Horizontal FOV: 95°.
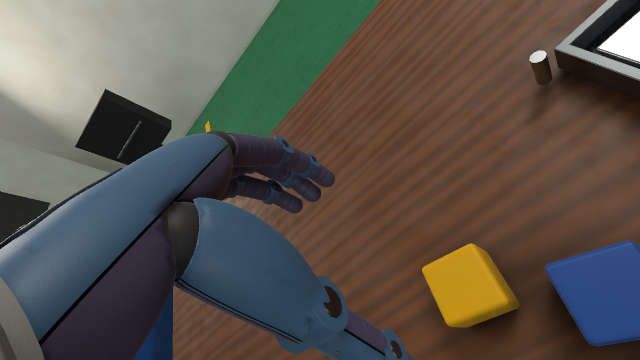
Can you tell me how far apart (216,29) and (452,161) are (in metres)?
3.57

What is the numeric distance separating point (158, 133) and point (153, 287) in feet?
7.48

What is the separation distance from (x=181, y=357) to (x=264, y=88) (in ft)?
8.17

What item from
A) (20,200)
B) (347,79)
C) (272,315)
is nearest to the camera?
(272,315)

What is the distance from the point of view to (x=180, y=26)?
3.08 metres

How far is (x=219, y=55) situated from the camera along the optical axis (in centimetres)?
339.3

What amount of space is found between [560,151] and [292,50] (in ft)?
8.66

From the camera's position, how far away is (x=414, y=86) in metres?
0.38

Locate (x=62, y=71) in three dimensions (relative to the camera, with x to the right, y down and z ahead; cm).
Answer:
(-262.5, -110.6, 298.0)

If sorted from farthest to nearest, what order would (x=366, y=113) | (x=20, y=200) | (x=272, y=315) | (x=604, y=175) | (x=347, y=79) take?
(x=20, y=200) > (x=347, y=79) > (x=366, y=113) > (x=604, y=175) > (x=272, y=315)

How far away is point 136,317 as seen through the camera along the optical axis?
63 mm

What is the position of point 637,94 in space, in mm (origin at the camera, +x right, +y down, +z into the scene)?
(240, -65, 221)

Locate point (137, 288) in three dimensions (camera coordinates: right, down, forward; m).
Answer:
(-0.040, 0.024, 0.064)

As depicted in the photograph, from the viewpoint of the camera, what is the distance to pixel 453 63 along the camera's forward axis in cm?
35.5

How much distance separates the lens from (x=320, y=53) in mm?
2249

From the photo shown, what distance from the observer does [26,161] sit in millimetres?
2358

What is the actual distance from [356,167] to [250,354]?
1.004 ft

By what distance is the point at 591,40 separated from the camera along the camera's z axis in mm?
254

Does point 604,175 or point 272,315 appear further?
point 604,175

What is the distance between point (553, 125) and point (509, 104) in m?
0.05

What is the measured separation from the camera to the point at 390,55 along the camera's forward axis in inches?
17.19

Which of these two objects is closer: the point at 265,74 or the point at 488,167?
the point at 488,167

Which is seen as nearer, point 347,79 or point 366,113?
point 366,113
